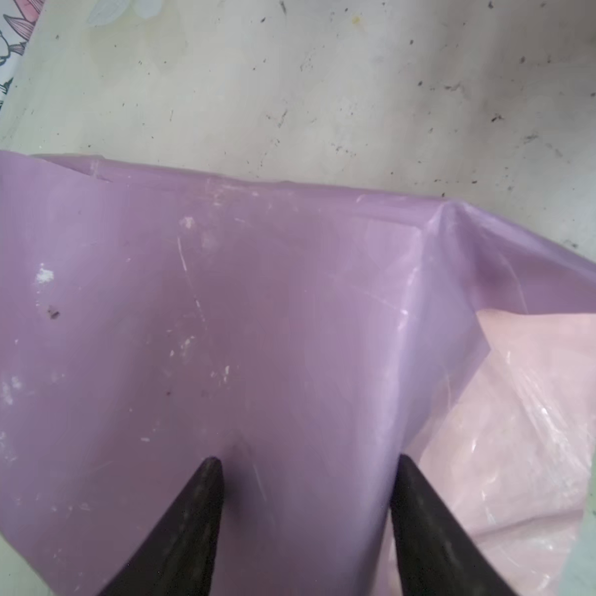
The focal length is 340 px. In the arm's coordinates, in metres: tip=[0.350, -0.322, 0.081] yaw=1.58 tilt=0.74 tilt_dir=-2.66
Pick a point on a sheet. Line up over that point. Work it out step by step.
Sheet: pixel (529, 411)
Where the gripper would land: (305, 480)
Offset right in the picture ≈ 0.067 m
Offset up in the picture ≈ 0.011 m
Picture right, in the arm's axes = (cos(yaw), sin(yaw)) = (cos(1.58), sin(1.58)) = (-0.009, 1.000)
Picture up, in the arm's axes = (-sin(yaw), cos(yaw)) = (-1.000, -0.009)
Move = offset right × picture right + offset up × picture up = 0.067 × (-0.009, 1.000) + 0.011 × (-1.000, -0.009) = (-0.012, 0.067) m
Goal = tip + move = (0.350, -0.322) + (-0.012, 0.067) = (0.338, -0.255) m
Length of the move = √((-0.012)² + 0.067²) = 0.068 m
Lined up before the move (within 0.02 m)? 0.068 ≥ 0.02, so no
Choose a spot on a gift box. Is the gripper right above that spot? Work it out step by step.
Gift box: pixel (204, 310)
Where the gripper would land: (305, 480)
Offset right in the picture ≈ -0.030 m
Offset up in the picture ≈ 0.044 m
Picture right, in the arm's axes = (cos(yaw), sin(yaw)) = (cos(1.58), sin(1.58)) = (-0.009, 1.000)
Picture up, in the arm's axes = (-sin(yaw), cos(yaw)) = (-1.000, -0.009)
Move = offset right × picture right + offset up × picture up = -0.030 × (-0.009, 1.000) + 0.044 × (-1.000, -0.009) = (-0.044, -0.030) m
Goal = tip + move = (0.350, -0.322) + (-0.044, -0.030) = (0.306, -0.352) m
Length of the move = √((-0.044)² + (-0.030)²) = 0.053 m
Lined up (within 0.02 m)? 0.053 ≥ 0.02, so no
